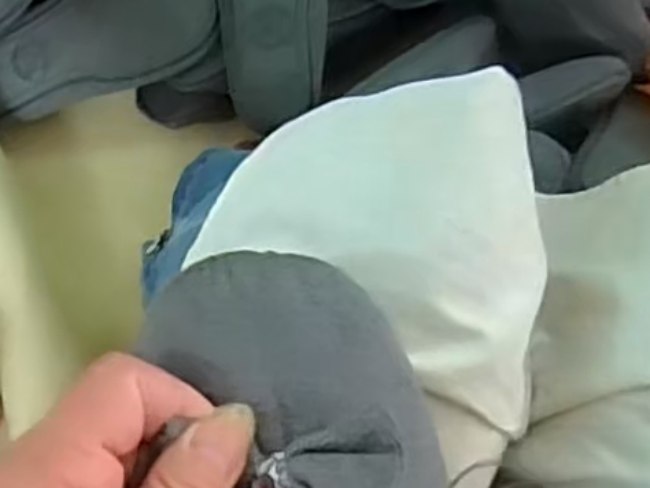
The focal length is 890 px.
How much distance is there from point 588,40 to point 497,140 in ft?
1.305

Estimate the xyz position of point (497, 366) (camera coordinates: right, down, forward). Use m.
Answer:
(0.061, 0.044, 0.331)

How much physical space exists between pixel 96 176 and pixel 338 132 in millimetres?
463

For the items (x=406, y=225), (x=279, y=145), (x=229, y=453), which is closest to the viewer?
(x=229, y=453)

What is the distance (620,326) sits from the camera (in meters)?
0.380

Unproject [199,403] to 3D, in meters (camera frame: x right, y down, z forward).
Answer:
(-0.037, 0.047, 0.264)

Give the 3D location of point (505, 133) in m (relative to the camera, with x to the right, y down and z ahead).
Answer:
(0.068, -0.042, 0.344)

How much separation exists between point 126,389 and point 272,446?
4.9cm

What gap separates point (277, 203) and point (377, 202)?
1.79 inches

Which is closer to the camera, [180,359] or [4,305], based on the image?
[180,359]

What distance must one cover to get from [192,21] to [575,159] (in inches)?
12.19

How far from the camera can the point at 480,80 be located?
0.335 m

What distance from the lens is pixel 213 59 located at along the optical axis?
694 millimetres

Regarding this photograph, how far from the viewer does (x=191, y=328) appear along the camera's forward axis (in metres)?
0.270

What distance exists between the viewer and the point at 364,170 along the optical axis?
12.73 inches

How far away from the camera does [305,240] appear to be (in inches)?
12.98

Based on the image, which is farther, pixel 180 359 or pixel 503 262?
pixel 503 262

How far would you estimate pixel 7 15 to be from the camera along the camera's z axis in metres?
0.685

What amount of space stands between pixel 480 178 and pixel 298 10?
0.365 meters

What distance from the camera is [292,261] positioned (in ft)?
0.902

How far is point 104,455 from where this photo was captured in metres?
0.238

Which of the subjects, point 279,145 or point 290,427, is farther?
point 279,145

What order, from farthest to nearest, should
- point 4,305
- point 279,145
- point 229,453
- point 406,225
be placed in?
point 4,305
point 279,145
point 406,225
point 229,453
